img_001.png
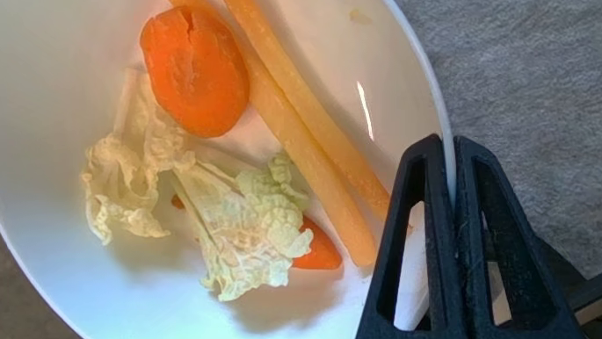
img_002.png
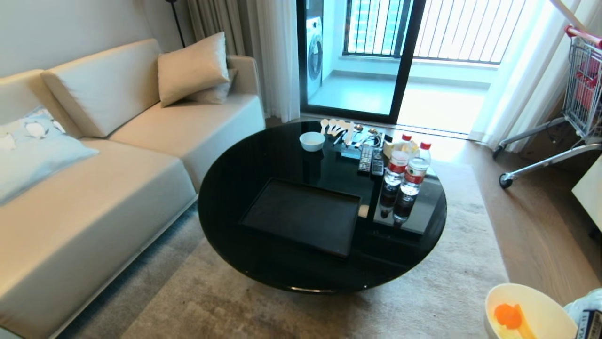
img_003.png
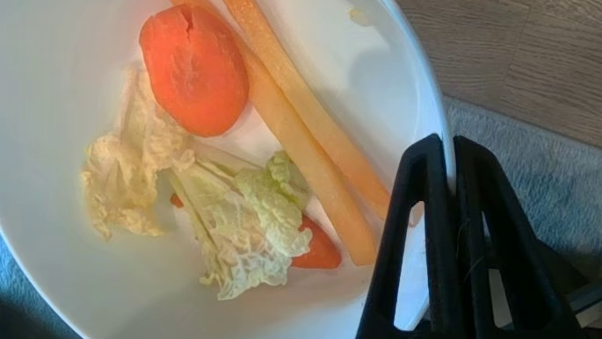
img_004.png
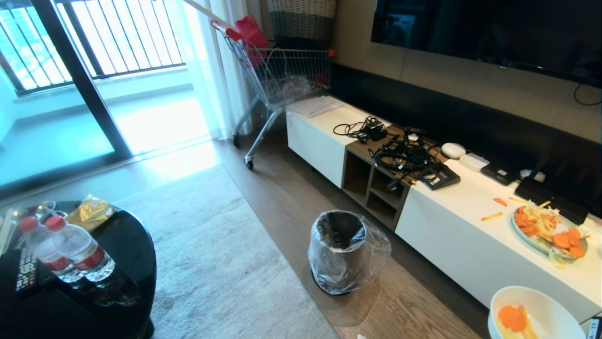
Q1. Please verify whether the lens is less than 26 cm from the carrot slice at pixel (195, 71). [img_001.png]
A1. yes

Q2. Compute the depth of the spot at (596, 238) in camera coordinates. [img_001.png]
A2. 73.3 cm

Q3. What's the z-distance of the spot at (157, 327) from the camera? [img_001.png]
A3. 16.4 cm

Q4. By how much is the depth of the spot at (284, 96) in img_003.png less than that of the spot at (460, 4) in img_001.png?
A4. 54.3 cm

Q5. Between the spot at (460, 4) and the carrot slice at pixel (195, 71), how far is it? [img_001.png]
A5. 61.5 cm

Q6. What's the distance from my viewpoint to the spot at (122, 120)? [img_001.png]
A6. 17.2 cm

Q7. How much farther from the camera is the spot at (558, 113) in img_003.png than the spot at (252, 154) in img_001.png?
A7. 52.8 cm

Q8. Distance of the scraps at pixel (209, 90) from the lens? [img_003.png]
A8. 15.9 cm

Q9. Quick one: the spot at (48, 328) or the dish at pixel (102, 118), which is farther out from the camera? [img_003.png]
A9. the spot at (48, 328)

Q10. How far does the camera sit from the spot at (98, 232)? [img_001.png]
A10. 16.8 cm

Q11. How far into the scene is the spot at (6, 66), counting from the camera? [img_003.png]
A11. 14.7 cm

